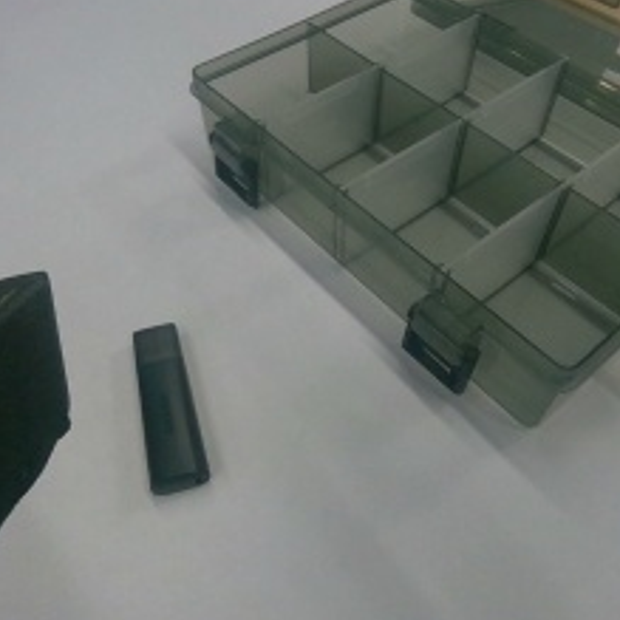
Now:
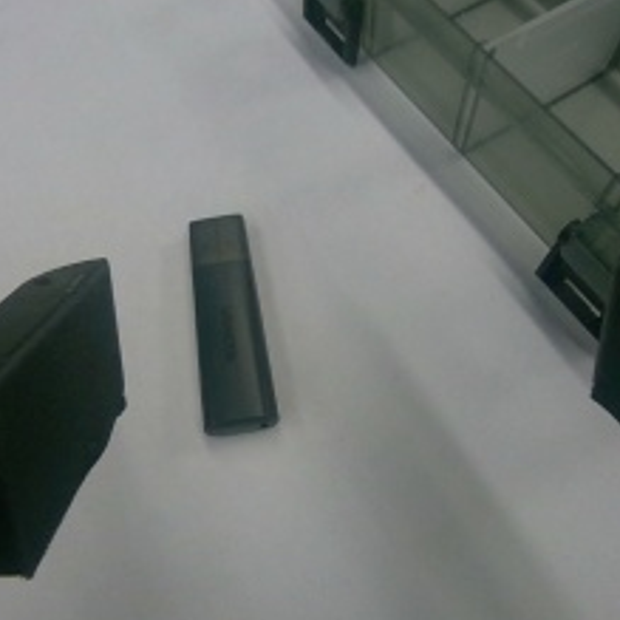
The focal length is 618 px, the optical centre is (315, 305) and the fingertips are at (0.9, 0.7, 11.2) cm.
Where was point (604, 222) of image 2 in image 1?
[434, 301]
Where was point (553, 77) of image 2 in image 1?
[403, 205]
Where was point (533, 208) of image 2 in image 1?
[398, 300]
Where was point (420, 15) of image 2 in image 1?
[296, 170]
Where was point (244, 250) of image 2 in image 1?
[177, 350]
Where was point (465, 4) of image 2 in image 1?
[337, 158]
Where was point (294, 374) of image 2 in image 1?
[221, 441]
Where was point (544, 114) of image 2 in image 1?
[384, 230]
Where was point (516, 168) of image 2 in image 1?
[378, 271]
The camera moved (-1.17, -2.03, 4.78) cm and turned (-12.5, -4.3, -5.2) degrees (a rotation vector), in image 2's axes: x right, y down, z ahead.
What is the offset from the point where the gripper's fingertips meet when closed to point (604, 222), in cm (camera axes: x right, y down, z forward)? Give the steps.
In image 1: (434, 301)
Lens distortion: small
Without the rotation = (434, 301) rotated by (12.5, 4.3, 5.2) degrees = (493, 176)
Parallax in x = 493 - 604 = -111 px
Pixels from centre = 493 - 315 = 178 px
Depth = (focal length * move right - pixels from centre * move ahead) / parallax = (618 * (-1.17) - 178 * 4.78) / (-111) = (-723.06 - 850.84) / (-111) = -1573.9 / (-111) = 14.2 cm
Right of the camera = (x - centre x) * depth / focal length = (604 - 315) * 14.2 / 618 = 6.6 cm
Down from the camera = (y - centre y) * depth / focal length = (222 - 305) * 14.2 / 618 = -1.9 cm
From the fingertips = (right, down, depth) - fingertips = (6.6, -1.9, 14.2) - (0.9, 0.7, 11.2) = (5.7, -2.6, 3.0) cm
Between the fingers? no
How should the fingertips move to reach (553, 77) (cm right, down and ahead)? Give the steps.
In image 1: (403, 205)
Lens distortion: small
Without the rotation = (403, 205) rotated by (12.5, 4.3, 5.2) degrees = (474, 68)
Parallax in x = 474 - 553 = -79 px
Pixels from centre = 474 - 315 = 159 px
Depth = (focal length * move right - pixels from centre * move ahead) / parallax = (618 * (-1.17) - 159 * 4.78) / (-79) = (-723.06 - 760.02) / (-79) = -1483.08 / (-79) = 18.8 cm
Right of the camera = (x - centre x) * depth / focal length = (553 - 315) * 18.8 / 618 = 7.2 cm
Down from the camera = (y - centre y) * depth / focal length = (77 - 305) * 18.8 / 618 = -6.9 cm
From the fingertips = (right, down, depth) - fingertips = (7.2, -6.9, 18.8) - (0.9, 0.7, 11.2) = (6.3, -7.6, 7.6) cm
Between the fingers? no
